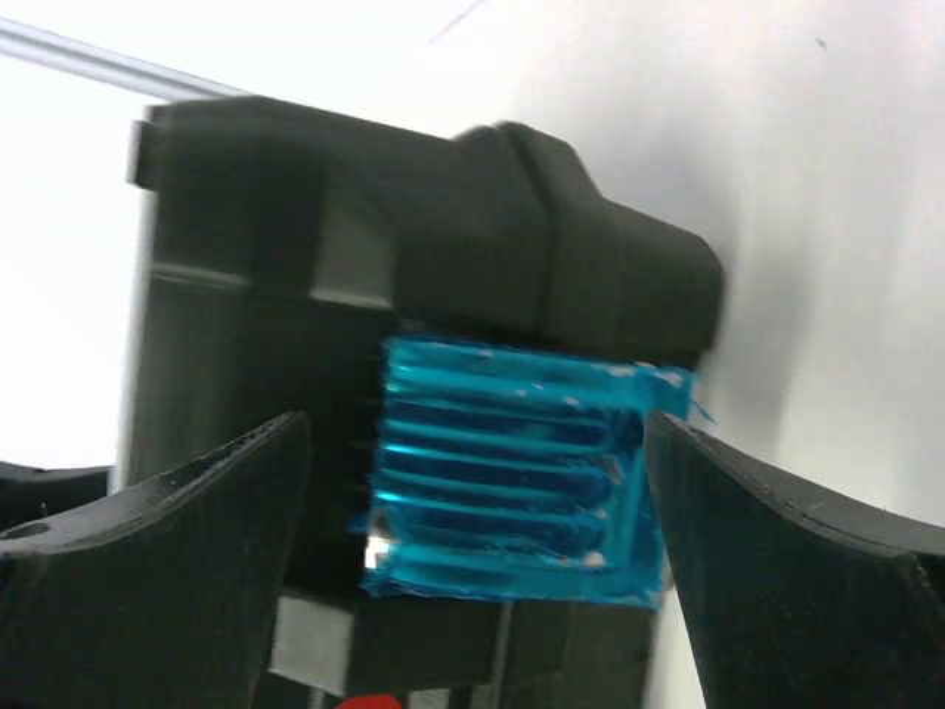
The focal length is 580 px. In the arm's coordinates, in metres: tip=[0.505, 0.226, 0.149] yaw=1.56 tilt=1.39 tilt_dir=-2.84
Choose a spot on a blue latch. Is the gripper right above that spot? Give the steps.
Blue latch: at (510, 474)
Going straight down, the gripper lands at: (558, 433)
Gap right in the image: about -0.010 m
Gap up in the image: about -0.011 m
Image right, in the arm's axes = (cos(yaw), sin(yaw)) = (cos(1.56), sin(1.56)) = (0.011, 1.000)
Image up, in the arm's axes = (-sin(yaw), cos(yaw)) = (-1.000, 0.011)
Move = gap right * image right + gap up * image up = -0.010 * (0.011, 1.000) + (-0.011) * (-1.000, 0.011) = (0.011, -0.010) m
New position = tip + move = (0.505, 0.226) + (0.011, -0.010) = (0.516, 0.216) m
Length of the move = sqrt(0.011^2 + (-0.010)^2) = 0.015 m
Lined up (within 0.02 m)? 0.015 < 0.02, so yes
